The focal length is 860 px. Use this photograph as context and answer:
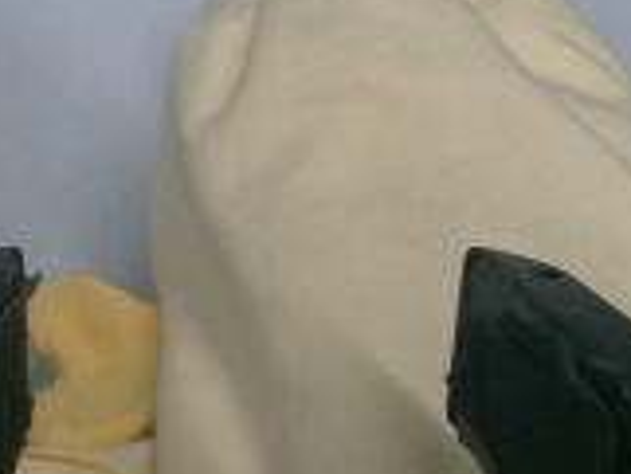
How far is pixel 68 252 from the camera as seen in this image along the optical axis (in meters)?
0.198

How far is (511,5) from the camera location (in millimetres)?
231

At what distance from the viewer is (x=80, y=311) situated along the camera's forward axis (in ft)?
0.552

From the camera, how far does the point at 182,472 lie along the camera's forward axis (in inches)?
5.89

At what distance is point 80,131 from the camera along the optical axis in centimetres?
21.8

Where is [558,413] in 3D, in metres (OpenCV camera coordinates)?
(0.022, 0.016, 0.082)

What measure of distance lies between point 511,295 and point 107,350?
0.100 metres

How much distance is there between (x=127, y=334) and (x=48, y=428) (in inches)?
0.97

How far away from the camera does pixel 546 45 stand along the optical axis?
224 mm

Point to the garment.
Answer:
[382,237]

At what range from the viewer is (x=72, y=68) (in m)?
0.229

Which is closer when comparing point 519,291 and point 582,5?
point 519,291

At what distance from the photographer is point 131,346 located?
0.559ft

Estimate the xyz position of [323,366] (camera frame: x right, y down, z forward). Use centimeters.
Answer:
(0.1, 2.2, 14.5)

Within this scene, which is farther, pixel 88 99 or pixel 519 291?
pixel 88 99

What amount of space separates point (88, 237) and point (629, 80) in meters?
0.139

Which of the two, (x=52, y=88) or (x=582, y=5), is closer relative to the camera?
(x=52, y=88)
